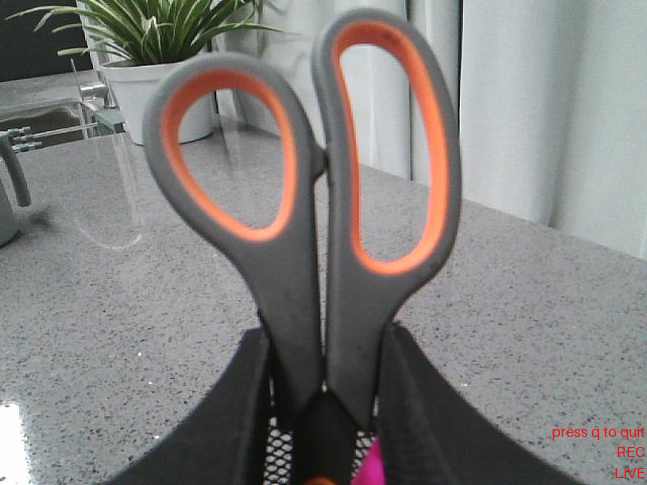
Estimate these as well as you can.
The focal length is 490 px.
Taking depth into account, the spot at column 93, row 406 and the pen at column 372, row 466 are 8.9 in apart.
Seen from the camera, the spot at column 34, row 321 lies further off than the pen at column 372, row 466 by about 10.1 in.
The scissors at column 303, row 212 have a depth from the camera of 4.4 in.
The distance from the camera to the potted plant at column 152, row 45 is 30.6 in.
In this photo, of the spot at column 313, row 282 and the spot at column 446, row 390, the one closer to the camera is the spot at column 446, row 390.
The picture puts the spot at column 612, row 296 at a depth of 14.0 in.
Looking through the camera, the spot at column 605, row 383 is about 11.0 in away.
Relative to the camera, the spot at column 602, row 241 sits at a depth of 17.7 in.
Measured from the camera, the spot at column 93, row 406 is 11.4 in away.
